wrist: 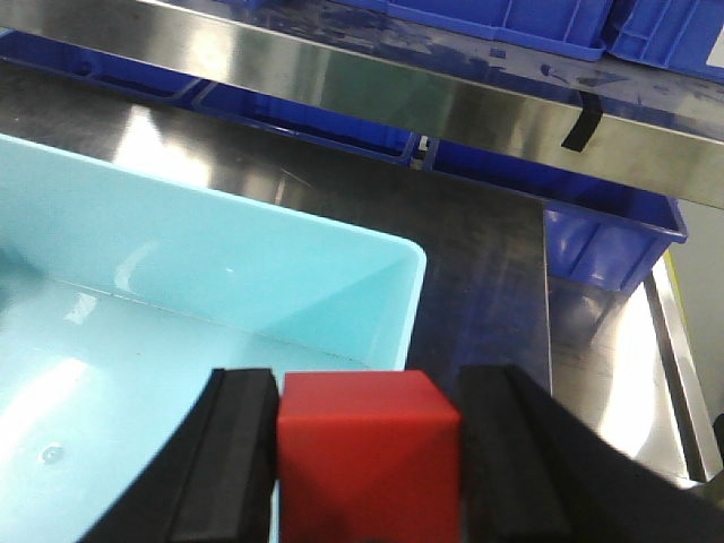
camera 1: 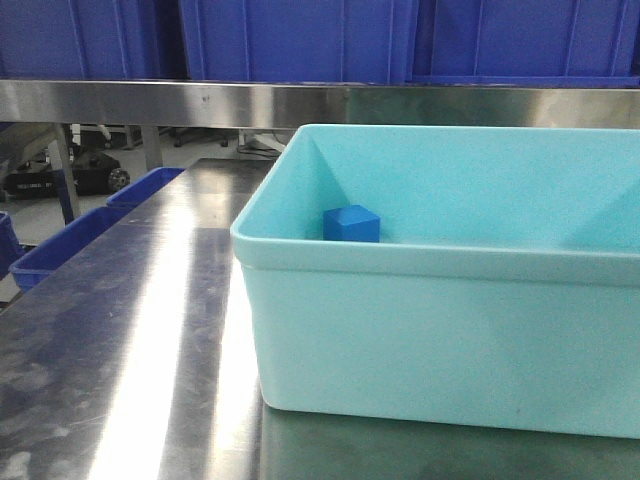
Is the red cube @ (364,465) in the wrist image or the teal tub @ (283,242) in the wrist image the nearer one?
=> the red cube
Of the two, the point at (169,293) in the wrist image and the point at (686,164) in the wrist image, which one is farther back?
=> the point at (686,164) in the wrist image
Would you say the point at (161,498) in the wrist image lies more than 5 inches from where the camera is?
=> nope
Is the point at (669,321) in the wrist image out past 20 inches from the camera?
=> yep
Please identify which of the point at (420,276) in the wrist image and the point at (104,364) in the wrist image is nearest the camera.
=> the point at (420,276) in the wrist image
